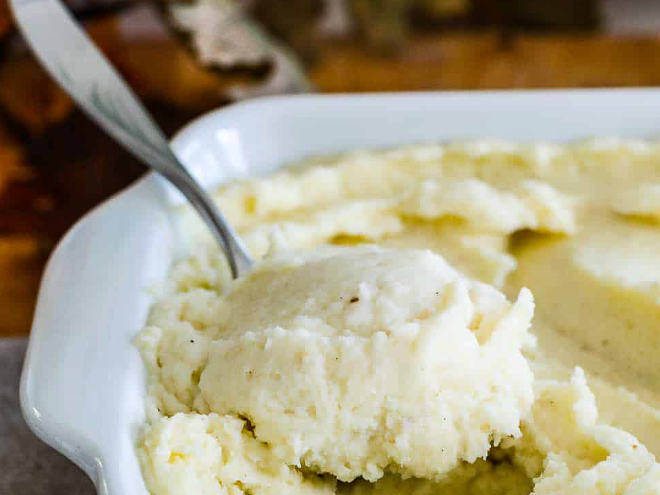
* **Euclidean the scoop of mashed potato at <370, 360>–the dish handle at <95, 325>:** 7.7 cm.
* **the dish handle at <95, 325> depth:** 51.6 cm.
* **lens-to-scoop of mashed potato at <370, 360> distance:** 49.1 cm.
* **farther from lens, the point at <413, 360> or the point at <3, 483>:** The point at <3, 483>.
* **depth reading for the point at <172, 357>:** 51.8 cm.
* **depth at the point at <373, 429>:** 49.6 cm.
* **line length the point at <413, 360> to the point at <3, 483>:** 16.4 cm.
